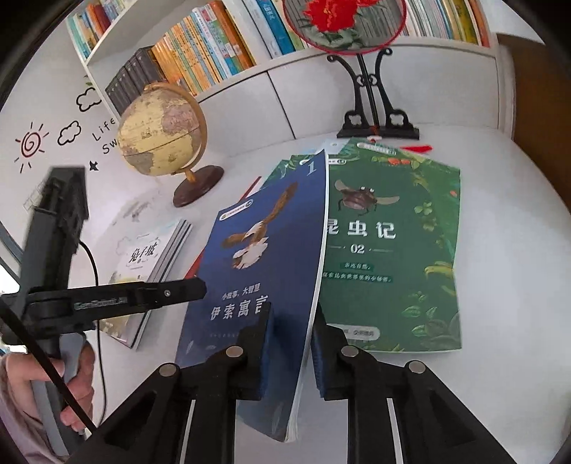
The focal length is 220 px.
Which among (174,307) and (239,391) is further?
(174,307)

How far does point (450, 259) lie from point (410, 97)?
13.81 inches

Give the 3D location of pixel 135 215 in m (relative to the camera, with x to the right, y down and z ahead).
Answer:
(-0.477, -0.116, 0.560)

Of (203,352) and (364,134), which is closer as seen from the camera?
(203,352)

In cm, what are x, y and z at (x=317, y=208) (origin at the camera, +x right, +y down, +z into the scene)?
(2.0, -3.1, 15.1)

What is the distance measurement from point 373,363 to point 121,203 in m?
1.908

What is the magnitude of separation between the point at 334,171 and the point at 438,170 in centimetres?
13.8

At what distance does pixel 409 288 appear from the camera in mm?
144

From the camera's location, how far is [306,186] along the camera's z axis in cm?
17.3

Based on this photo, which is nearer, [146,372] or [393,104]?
[146,372]

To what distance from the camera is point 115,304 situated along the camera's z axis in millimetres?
95

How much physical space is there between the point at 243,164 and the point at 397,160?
1.065 feet

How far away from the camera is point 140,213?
0.550 m

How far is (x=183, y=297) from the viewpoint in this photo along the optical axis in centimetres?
16.2

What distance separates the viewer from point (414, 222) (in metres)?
0.175

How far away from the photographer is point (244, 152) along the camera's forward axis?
1.626 ft

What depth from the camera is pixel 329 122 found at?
0.393 metres

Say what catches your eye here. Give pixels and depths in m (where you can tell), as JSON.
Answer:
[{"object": "globe", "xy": [161, 132], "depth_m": 0.286}, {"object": "white book", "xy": [143, 257], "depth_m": 0.315}, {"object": "green insect book", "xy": [393, 250], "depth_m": 0.165}, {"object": "white table", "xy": [500, 286]}, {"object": "bookshelf", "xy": [214, 46]}, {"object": "black fan stand", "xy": [375, 118], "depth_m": 0.311}]
